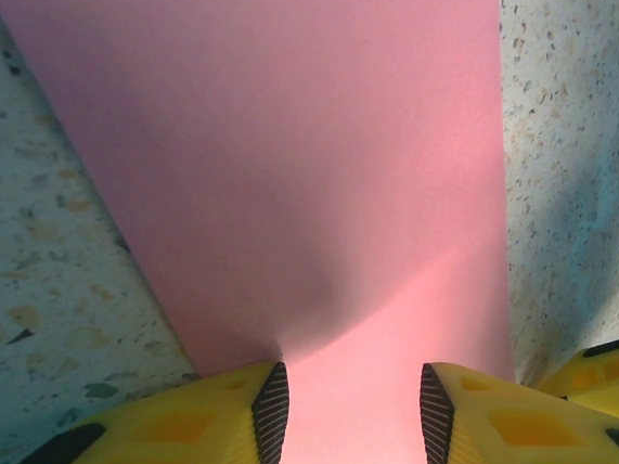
the 3d offset from hand to the pink paper seen at (326, 163) in hand frame
Answer in cm. Roughly is fine.
Answer: Left 1 centimetre, up 5 centimetres, forward 1 centimetre.
